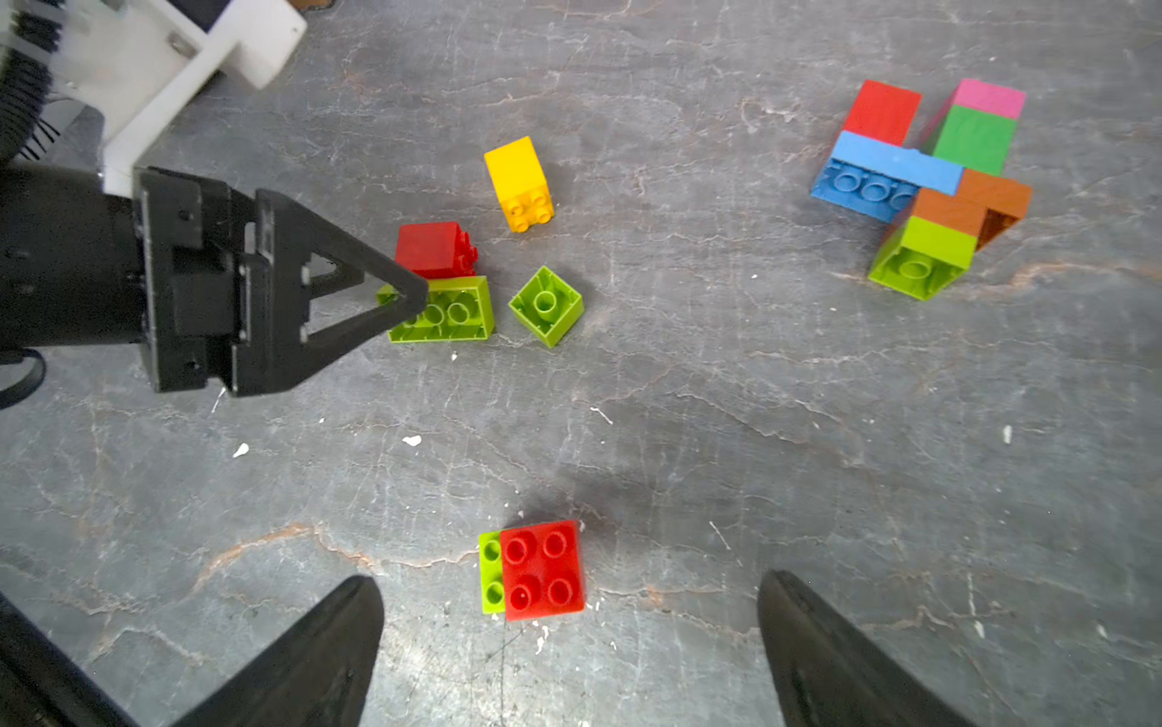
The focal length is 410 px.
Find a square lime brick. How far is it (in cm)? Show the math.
Position in the image: (546, 306)
Edges: (529, 327), (568, 284)
Size in the image = √((568 − 529)² + (327 − 284)²) = 58 px
True size ≈ 3.4 cm
Distance = focal length × true size / size in the image = 410 × 3.4 / 58 = 24.0 cm
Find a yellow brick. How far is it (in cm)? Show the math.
Position in the image: (514, 168)
Edges: (497, 194), (544, 176)
Size in the image = √((544 − 497)² + (194 − 176)²) = 50 px
True size ≈ 3.1 cm
Distance = focal length × true size / size in the image = 410 × 3.1 / 50 = 25.4 cm
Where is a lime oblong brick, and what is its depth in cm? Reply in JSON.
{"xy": [490, 541], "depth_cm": 18.5}
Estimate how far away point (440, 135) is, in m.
0.320
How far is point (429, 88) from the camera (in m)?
0.336
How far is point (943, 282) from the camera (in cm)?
21.5
